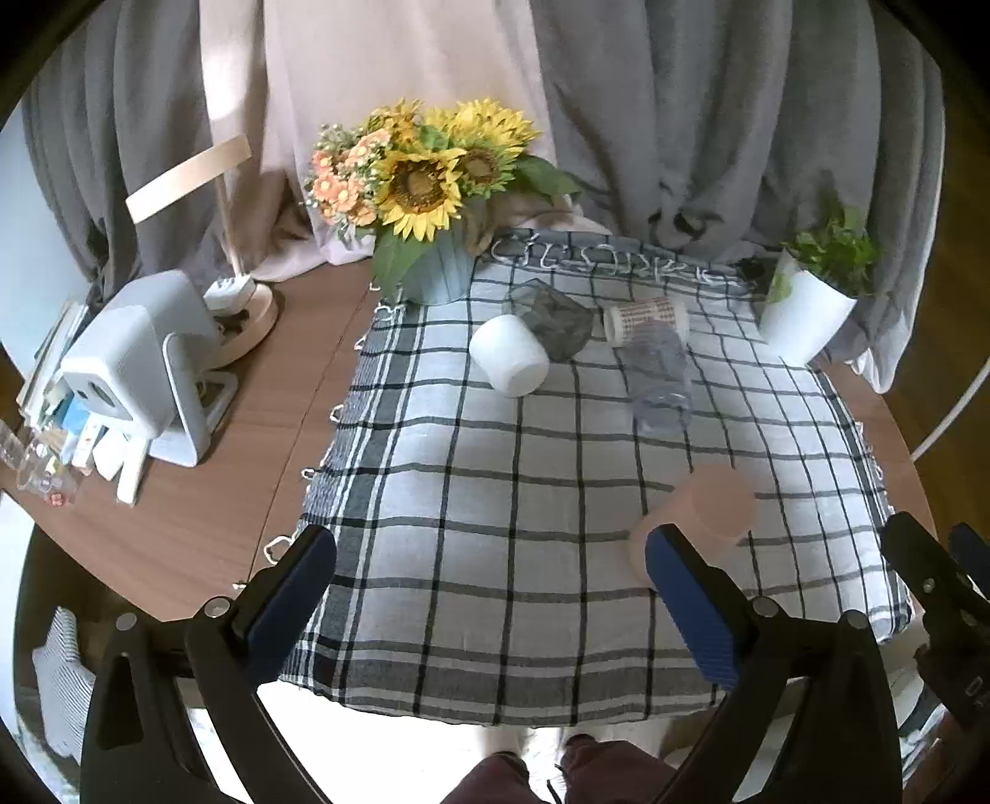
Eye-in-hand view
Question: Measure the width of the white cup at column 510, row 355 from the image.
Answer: 6.2 centimetres

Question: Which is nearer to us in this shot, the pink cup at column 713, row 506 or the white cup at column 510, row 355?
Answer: the pink cup

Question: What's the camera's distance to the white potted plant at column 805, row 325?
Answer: 39.6 centimetres

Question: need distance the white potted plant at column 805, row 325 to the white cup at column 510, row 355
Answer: 44.3 centimetres

